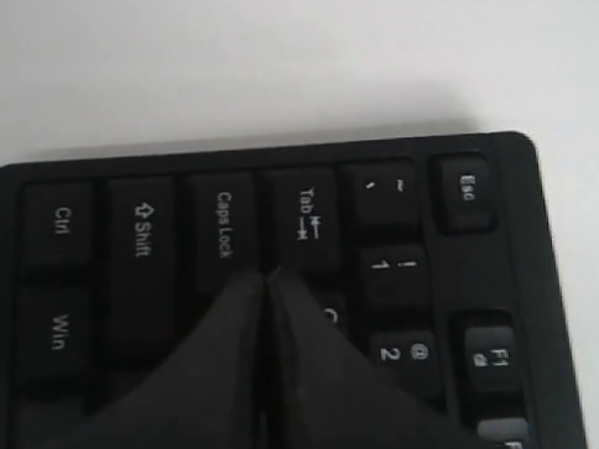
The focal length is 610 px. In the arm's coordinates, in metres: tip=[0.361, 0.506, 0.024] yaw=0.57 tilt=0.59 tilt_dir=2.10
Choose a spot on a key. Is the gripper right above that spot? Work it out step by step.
Key: pixel (57, 210)
Spot straight below the gripper: (256, 339)
Error right in the image: about -0.047 m
Error up in the image: about 0.028 m
Image right, in the arm's axes = (cos(yaw), sin(yaw)) = (cos(0.57), sin(0.57)) = (0.842, 0.540)
Image up, in the arm's axes = (-sin(yaw), cos(yaw)) = (-0.540, 0.842)
Move = error right * image right + error up * image up = -0.047 * (0.842, 0.540) + 0.028 * (-0.540, 0.842) = (-0.055, -0.002) m
Target = tip + move = (0.361, 0.506) + (-0.055, -0.002) = (0.306, 0.504) m
Distance to move = sqrt((-0.055)^2 + (-0.002)^2) = 0.055 m
Lined up (within 0.02 m)? 0.055 >= 0.02, so no
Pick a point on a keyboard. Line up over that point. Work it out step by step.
Keyboard: pixel (93, 261)
Spot straight below the gripper: (256, 339)
Error right in the image: about -0.038 m
Error up in the image: about 0.016 m
Image right, in the arm's axes = (cos(yaw), sin(yaw)) = (cos(0.57), sin(0.57)) = (0.842, 0.540)
Image up, in the arm's axes = (-sin(yaw), cos(yaw)) = (-0.540, 0.842)
Move = error right * image right + error up * image up = -0.038 * (0.842, 0.540) + 0.016 * (-0.540, 0.842) = (-0.041, -0.007) m
Target = tip + move = (0.361, 0.506) + (-0.041, -0.007) = (0.320, 0.499) m
Distance to move = sqrt((-0.041)^2 + (-0.007)^2) = 0.042 m
Lined up before the move (within 0.02 m)? 0.042 >= 0.02, so no
